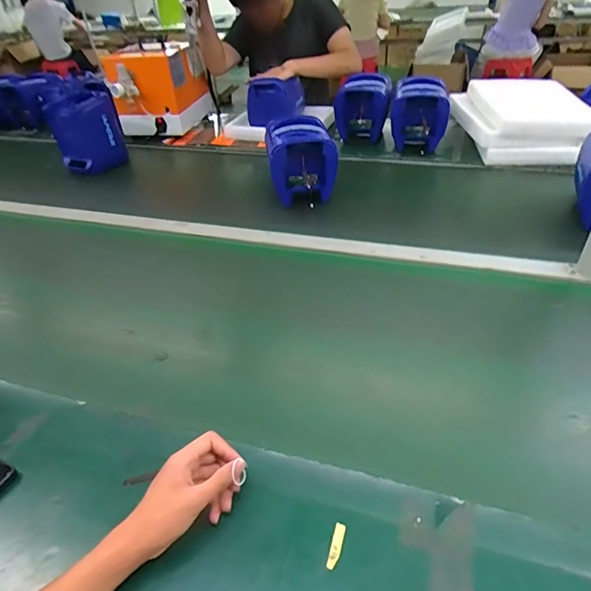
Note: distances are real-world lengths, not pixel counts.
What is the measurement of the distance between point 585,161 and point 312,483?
3.245ft

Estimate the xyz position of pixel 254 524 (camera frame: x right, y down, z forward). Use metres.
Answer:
(-0.046, 0.259, 0.480)

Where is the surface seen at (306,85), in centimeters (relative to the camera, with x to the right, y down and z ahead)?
(4.8, -89.4, 179.4)

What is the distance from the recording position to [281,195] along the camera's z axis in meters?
1.138

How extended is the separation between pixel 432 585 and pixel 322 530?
12.1 centimetres

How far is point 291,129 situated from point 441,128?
510 mm

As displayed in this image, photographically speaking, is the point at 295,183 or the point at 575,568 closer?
the point at 575,568

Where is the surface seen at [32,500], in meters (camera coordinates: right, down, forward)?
(-0.326, 0.253, 0.524)

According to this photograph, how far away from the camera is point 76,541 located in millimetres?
487

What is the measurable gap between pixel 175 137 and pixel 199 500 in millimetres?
1499

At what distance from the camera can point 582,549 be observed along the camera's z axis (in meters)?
0.442

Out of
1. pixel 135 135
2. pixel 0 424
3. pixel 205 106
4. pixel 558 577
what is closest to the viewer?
pixel 558 577

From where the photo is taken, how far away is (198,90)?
178.5 cm

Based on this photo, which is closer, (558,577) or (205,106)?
(558,577)

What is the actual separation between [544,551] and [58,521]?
1.795ft

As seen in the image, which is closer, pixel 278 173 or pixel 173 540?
pixel 173 540

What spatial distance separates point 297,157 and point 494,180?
1.974 feet

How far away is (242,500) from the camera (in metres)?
0.501

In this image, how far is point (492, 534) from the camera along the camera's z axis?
459 millimetres

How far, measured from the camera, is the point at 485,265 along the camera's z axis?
2.876ft

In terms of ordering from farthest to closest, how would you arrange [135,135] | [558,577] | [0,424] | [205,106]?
[205,106], [135,135], [0,424], [558,577]

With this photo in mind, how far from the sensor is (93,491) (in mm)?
533

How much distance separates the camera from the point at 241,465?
49.7 centimetres
